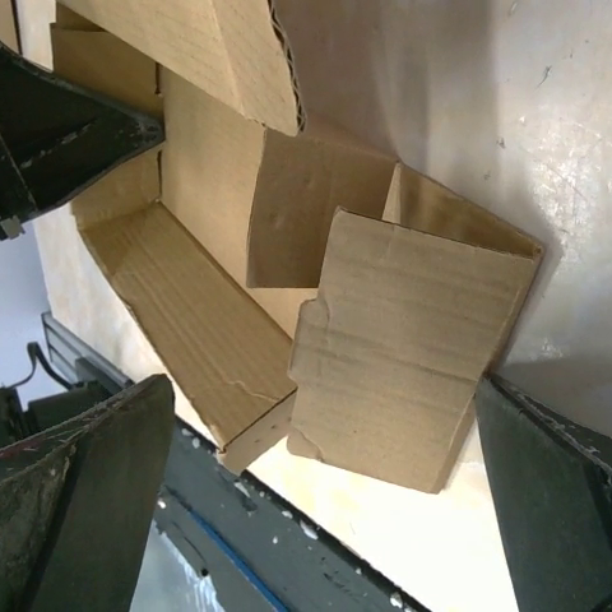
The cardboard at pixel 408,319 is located 2.9 cm from the end effector's fingertips.
